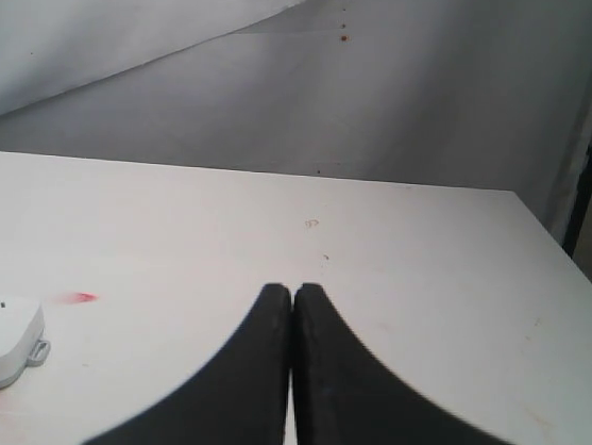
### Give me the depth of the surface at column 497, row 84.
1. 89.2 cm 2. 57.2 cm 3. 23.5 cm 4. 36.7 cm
1. 89.2 cm

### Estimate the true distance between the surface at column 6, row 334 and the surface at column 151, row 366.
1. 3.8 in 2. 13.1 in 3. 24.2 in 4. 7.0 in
1. 3.8 in

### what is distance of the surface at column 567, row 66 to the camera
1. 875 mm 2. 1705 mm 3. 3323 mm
1. 875 mm

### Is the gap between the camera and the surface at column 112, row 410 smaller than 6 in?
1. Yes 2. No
2. No

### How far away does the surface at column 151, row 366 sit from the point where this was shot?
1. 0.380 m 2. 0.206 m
1. 0.380 m

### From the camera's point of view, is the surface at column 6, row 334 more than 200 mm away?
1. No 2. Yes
2. Yes

